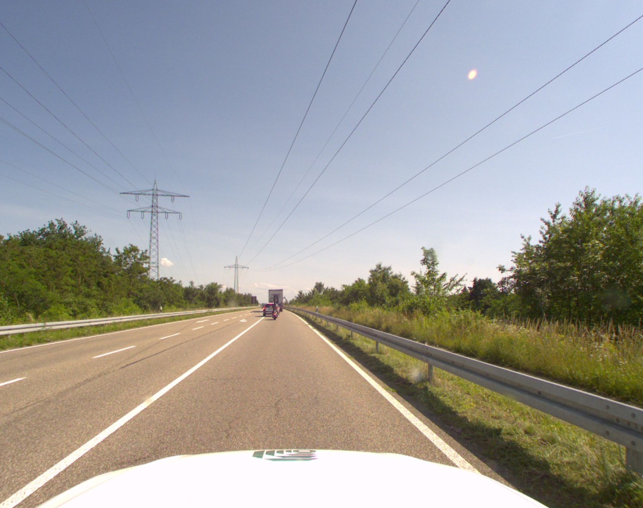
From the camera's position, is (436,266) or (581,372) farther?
(436,266)

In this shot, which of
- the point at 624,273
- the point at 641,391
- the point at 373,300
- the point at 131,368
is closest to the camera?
the point at 641,391

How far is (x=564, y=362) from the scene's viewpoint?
8.89 metres

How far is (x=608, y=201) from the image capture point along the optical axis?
2120 cm

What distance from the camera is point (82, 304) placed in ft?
95.4

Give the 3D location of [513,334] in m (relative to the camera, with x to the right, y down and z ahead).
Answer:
(4.87, 2.12, 10.49)

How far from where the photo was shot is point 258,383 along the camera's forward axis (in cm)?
685

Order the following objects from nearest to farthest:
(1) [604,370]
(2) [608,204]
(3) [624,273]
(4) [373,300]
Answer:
1. (1) [604,370]
2. (3) [624,273]
3. (2) [608,204]
4. (4) [373,300]

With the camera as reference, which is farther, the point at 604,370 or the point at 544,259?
the point at 544,259

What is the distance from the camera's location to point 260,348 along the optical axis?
12163 millimetres

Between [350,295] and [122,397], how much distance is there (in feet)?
141

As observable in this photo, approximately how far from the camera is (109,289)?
38.4m

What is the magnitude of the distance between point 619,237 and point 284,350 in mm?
17064

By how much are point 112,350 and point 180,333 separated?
6905mm

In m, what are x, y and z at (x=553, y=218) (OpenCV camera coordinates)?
(13.88, -1.92, 25.88)

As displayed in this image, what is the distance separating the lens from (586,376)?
746cm

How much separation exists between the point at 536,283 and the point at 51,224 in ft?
154

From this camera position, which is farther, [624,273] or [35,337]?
[624,273]

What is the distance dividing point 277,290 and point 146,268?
91.4ft

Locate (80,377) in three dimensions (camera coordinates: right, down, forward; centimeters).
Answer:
(-500, 249, 725)

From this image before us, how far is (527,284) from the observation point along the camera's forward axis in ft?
70.1

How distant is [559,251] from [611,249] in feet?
13.1

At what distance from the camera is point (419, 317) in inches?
768
